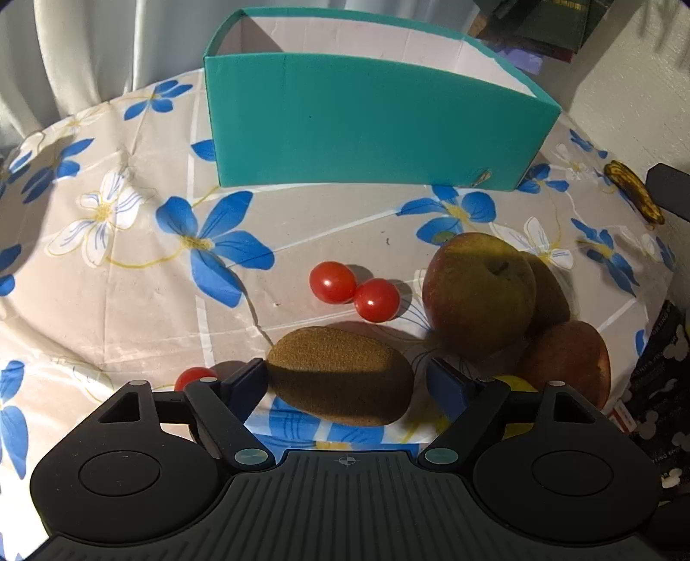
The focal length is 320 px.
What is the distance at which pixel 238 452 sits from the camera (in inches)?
2.40

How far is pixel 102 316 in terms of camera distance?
6.56 inches

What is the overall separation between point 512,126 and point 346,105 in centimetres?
14.1

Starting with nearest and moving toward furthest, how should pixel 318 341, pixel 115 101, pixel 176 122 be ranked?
pixel 318 341, pixel 176 122, pixel 115 101

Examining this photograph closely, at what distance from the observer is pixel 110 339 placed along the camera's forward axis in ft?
0.526

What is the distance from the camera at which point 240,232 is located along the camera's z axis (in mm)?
216

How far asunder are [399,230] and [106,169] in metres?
0.279

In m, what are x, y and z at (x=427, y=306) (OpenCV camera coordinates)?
(0.045, 0.012, 0.171)

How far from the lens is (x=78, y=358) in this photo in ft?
0.484

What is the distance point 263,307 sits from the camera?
18.9 centimetres

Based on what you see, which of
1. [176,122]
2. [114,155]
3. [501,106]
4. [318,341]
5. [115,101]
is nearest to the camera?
[318,341]

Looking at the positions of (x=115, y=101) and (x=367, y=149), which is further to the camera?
(x=115, y=101)

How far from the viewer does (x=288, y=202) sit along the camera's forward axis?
23.8cm

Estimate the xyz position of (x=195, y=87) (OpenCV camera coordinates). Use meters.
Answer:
(-0.197, -0.261, 0.334)

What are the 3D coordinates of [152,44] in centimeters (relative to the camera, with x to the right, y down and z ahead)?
(-26.1, -32.4, 28.3)

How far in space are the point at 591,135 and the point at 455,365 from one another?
2.176 feet

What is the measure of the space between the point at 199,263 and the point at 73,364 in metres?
0.108

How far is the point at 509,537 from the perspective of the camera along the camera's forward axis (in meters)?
0.036

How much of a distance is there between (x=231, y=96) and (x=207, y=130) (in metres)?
0.132

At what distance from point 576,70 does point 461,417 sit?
0.760m

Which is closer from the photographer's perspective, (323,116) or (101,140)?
(323,116)

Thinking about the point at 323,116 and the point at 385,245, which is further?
the point at 385,245

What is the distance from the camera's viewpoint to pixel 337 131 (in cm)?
21.2
